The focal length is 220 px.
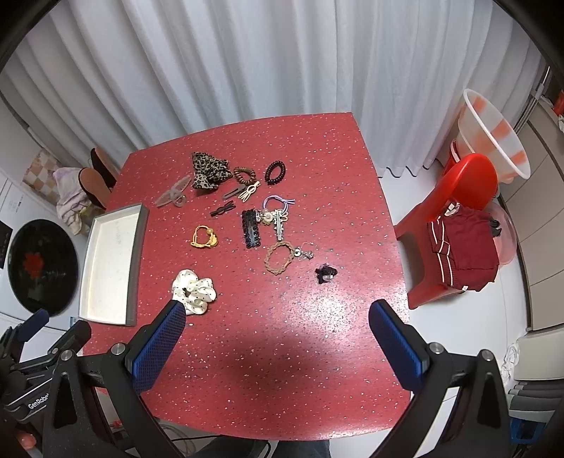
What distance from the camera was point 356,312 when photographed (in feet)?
1.082

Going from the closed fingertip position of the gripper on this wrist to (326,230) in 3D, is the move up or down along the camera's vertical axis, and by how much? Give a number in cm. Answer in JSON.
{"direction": "up", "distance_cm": 5.6}

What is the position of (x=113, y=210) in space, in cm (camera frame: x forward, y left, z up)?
(46.1, 43.7, 8.2)

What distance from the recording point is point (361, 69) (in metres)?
0.506

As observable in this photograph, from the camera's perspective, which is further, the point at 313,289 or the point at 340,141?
the point at 340,141

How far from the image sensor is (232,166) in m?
0.488

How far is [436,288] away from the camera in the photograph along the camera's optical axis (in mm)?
593

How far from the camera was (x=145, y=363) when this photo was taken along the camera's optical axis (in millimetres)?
65

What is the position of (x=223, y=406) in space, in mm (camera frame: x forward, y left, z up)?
(290, 92, -290)

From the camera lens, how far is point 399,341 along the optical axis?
73 mm

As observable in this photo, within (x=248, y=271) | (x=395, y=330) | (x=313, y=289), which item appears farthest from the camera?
(x=248, y=271)

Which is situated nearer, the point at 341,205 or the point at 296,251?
the point at 296,251

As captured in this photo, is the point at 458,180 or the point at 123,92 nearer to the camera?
the point at 458,180

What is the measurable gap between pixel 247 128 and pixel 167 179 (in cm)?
25.7

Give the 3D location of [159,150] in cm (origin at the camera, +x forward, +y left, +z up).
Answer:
(57.6, 36.9, 28.7)

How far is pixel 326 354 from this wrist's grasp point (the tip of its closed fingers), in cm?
24.6

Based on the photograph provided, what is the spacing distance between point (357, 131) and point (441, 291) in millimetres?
595

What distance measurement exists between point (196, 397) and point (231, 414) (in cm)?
7.0

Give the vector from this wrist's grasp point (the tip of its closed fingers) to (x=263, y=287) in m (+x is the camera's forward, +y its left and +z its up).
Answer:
(0.238, 0.024, -0.044)

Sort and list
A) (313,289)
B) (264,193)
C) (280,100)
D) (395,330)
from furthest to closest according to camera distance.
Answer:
(280,100) > (264,193) > (313,289) > (395,330)

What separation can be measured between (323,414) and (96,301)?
1.854ft

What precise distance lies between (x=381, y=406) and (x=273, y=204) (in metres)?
0.434

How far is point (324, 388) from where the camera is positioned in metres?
0.287

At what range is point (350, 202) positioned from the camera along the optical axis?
16.22 inches

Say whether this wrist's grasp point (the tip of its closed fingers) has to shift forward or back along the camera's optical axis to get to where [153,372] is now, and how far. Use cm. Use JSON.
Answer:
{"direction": "back", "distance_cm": 6.0}

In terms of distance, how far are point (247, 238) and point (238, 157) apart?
226 millimetres

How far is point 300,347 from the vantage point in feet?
1.050
